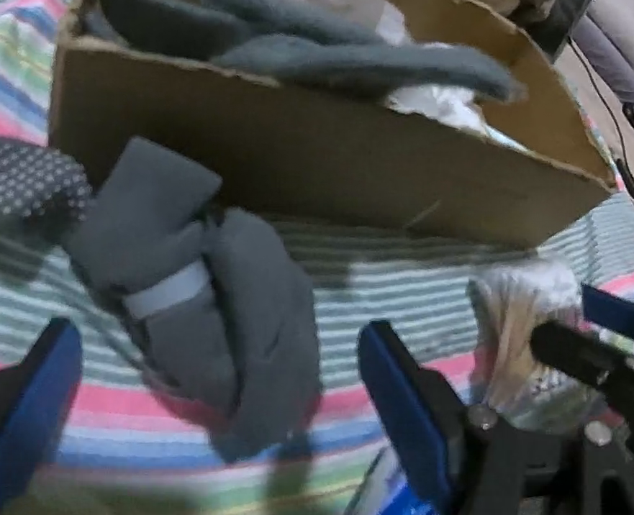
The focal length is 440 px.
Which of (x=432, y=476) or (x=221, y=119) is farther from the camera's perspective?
(x=221, y=119)

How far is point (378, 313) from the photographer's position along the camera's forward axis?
0.564 ft

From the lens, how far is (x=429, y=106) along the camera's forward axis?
16.6 cm

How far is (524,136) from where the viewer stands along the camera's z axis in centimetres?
25.3

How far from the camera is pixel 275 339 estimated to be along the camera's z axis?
110 mm

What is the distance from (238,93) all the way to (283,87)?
1.1 cm

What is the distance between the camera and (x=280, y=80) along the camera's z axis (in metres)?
0.100

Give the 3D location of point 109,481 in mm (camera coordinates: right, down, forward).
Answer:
(-58, 70, 110)

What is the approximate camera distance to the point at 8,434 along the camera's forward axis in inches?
2.38

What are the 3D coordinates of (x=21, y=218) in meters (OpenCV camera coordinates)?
(-0.068, -0.008, 0.086)

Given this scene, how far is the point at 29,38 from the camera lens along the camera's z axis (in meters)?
0.136

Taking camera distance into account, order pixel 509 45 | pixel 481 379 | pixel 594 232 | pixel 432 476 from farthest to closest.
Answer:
pixel 594 232 > pixel 509 45 > pixel 481 379 > pixel 432 476

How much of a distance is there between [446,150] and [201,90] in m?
0.080

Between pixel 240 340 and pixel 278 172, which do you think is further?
pixel 278 172

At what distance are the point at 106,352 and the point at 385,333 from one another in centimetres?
8.2

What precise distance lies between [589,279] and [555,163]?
0.489 feet

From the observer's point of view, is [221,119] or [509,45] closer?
[221,119]

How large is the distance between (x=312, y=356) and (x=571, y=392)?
19.0 centimetres

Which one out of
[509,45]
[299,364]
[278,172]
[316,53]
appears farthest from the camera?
[509,45]

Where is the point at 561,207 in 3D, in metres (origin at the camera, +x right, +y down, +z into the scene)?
(0.122, -0.021, 0.193)

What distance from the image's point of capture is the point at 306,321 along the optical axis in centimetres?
12.3

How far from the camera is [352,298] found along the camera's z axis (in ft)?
0.549

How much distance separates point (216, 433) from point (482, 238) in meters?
0.154
